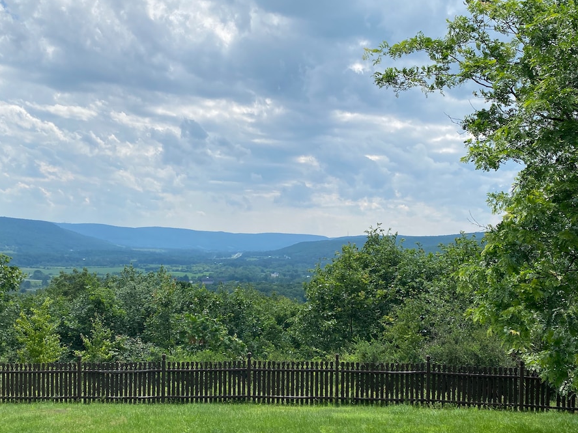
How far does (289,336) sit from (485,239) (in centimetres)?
2507

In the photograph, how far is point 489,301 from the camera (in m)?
7.66

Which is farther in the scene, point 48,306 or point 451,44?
point 48,306

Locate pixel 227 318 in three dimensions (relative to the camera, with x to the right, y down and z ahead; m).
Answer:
(-3.39, 5.67, 26.56)

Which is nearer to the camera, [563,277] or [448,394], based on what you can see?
[563,277]

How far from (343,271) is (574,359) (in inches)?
833

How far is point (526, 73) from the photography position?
752 cm

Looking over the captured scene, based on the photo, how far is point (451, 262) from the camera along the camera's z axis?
1040 inches

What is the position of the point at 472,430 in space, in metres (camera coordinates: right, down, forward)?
(3.66, 4.29, 9.81)

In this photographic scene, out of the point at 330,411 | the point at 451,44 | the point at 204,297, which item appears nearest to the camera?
the point at 451,44

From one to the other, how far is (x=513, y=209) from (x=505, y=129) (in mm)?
1255

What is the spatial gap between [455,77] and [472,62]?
0.81m

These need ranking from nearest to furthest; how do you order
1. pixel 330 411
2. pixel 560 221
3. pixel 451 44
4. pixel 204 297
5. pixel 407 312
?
pixel 560 221 → pixel 451 44 → pixel 330 411 → pixel 407 312 → pixel 204 297

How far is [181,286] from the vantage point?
29016mm

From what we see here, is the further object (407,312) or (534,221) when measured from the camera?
(407,312)

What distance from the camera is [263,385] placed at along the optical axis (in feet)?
47.2

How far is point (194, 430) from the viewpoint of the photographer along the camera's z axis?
32.8 feet

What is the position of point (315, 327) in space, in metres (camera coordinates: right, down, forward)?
(1.45, 6.29, 27.33)

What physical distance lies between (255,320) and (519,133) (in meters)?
22.4

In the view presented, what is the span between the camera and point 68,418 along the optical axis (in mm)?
11452

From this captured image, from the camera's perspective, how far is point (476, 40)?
980cm

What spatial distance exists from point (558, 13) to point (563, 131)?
1678 mm

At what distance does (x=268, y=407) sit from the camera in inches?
534
